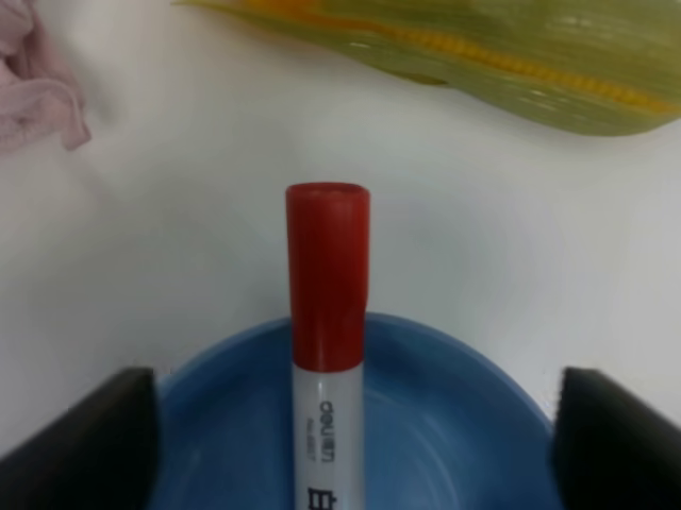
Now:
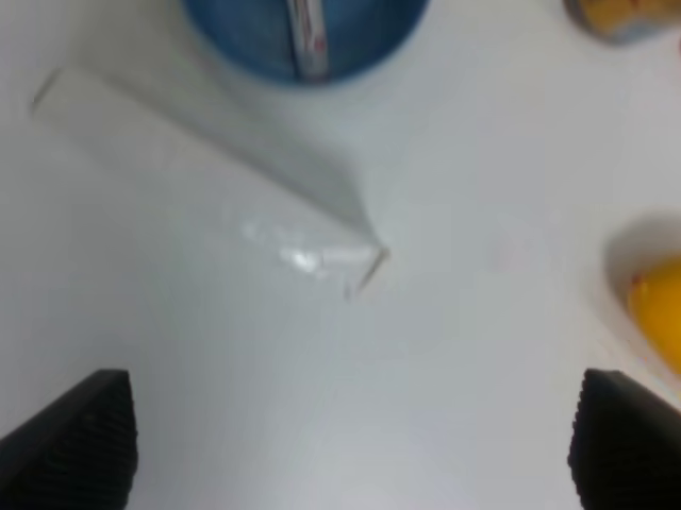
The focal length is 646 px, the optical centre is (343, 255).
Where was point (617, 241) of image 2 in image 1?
out of view
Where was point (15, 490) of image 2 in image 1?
on the gripper
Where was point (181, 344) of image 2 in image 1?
out of view
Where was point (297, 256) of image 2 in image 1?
out of view
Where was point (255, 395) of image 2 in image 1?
out of view
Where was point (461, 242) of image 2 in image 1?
out of view
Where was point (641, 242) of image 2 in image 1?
out of view
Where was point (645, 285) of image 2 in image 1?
out of view
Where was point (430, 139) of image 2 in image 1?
out of view
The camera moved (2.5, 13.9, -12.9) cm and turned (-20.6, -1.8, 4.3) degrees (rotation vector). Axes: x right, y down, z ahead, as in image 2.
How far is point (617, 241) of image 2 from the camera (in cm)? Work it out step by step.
Same point in image 1: out of view, so can't triangulate
Estimated depth ~ 36.1 cm
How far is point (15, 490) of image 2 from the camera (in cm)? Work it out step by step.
Same point in image 1: it moves with the camera, so can't triangulate
Estimated depth ~ 7.9 cm
